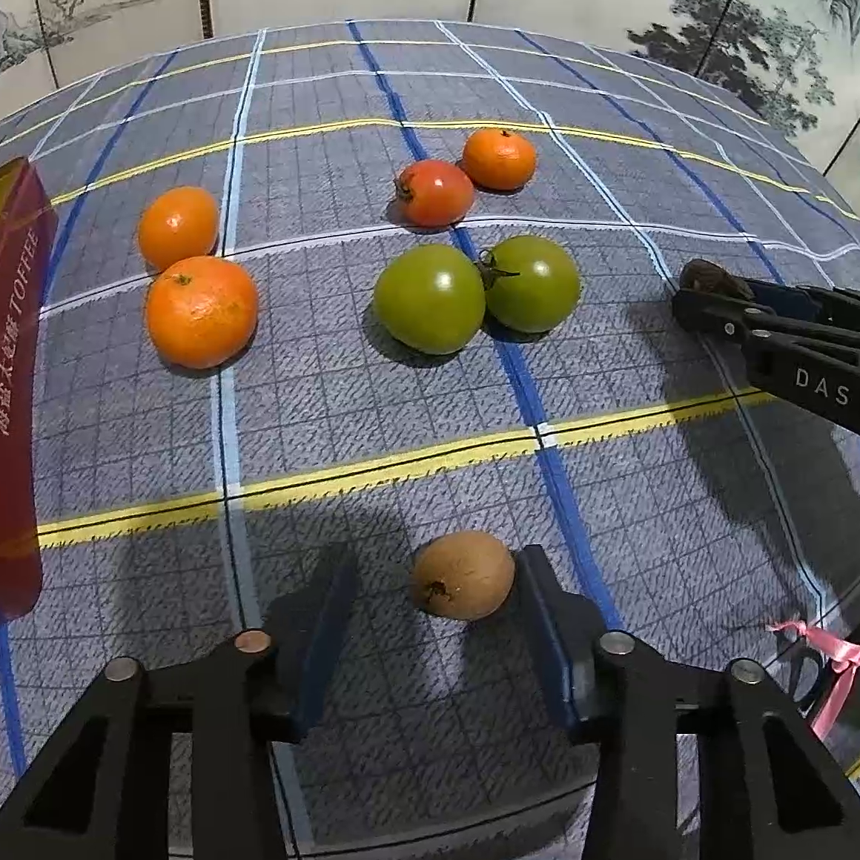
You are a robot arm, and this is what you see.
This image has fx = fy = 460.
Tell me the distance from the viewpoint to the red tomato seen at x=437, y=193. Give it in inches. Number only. 6.7
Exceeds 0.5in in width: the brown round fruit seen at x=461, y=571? Yes.
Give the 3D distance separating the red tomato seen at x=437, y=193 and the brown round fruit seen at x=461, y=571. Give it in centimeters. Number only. 14.8
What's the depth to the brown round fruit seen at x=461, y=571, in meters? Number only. 0.108
